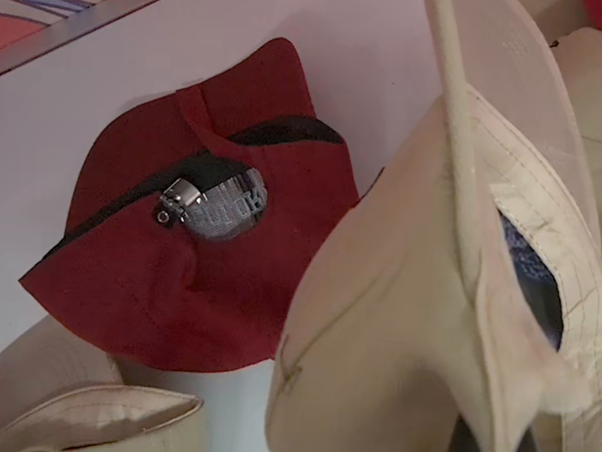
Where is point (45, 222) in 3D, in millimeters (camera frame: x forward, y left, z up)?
(509, 182, 8)

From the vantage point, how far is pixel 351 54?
467mm

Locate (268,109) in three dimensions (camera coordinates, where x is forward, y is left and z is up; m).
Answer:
(0.425, 0.022, 0.081)

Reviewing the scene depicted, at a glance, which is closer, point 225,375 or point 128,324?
point 128,324

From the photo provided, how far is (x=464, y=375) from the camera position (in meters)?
0.084

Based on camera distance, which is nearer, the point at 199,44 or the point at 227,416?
the point at 227,416

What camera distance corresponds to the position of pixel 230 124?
443 millimetres

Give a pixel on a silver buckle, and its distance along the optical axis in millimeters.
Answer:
(177, 195), 424 millimeters

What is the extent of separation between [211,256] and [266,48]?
0.153 m

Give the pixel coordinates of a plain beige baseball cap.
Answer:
(377, 327)

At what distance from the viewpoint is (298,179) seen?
15.66 inches

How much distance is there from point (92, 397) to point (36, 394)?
0.058 meters

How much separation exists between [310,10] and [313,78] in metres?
0.062

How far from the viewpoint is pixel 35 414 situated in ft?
1.371

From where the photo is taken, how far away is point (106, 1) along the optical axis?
554 millimetres

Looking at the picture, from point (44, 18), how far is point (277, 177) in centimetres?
28.4

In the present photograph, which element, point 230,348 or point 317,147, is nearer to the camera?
point 317,147

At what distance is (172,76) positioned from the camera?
0.507m

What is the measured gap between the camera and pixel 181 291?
413 mm
